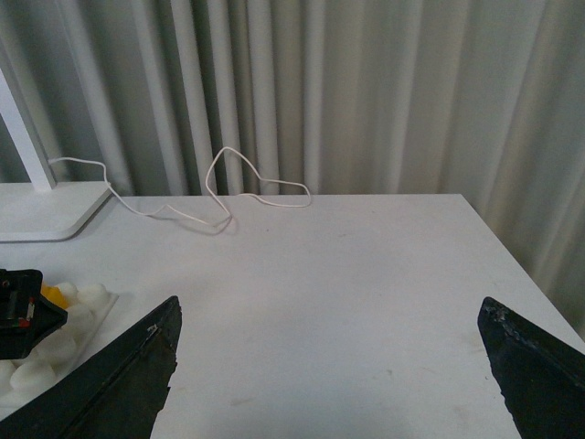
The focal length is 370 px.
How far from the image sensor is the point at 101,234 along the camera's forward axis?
505 mm

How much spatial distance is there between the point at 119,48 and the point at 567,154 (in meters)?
0.702

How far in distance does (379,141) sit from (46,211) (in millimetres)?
526

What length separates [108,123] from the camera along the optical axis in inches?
22.53

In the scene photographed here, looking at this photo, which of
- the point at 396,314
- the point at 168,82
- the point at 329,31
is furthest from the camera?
the point at 168,82

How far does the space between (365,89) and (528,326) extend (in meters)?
0.532

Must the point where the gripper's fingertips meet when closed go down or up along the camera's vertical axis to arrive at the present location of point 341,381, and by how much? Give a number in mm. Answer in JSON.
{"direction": "down", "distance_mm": 108}

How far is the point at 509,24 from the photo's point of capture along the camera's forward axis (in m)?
0.495

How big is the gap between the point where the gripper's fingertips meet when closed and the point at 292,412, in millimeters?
216

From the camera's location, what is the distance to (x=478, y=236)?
0.491 m

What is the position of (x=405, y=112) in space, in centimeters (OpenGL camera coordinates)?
(17.2, 17.1, -55.4)

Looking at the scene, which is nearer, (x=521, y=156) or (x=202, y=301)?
(x=202, y=301)

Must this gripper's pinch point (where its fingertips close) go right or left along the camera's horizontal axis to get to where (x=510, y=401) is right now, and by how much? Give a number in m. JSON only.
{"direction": "right", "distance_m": 0.045}

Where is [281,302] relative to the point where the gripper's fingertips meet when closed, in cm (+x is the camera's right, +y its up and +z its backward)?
(-2.0, -6.0, -28.5)

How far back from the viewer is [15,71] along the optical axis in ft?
1.729

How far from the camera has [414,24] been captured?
49.4 cm

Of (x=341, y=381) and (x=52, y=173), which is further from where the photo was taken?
(x=52, y=173)

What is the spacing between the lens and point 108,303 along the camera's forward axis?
0.376 m

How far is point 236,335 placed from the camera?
1.136ft

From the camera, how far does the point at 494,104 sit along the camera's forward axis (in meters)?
0.547

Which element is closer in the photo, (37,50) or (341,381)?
(341,381)

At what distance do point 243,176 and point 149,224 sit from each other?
170 millimetres

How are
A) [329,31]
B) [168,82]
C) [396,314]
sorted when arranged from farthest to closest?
[168,82] > [329,31] > [396,314]

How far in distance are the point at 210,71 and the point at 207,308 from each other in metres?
0.356

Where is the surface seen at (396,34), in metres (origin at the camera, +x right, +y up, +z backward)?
(0.148, 0.271, -0.516)

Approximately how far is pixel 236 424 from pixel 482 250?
36.3cm

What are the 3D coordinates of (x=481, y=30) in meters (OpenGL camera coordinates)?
(0.266, 0.274, -0.510)
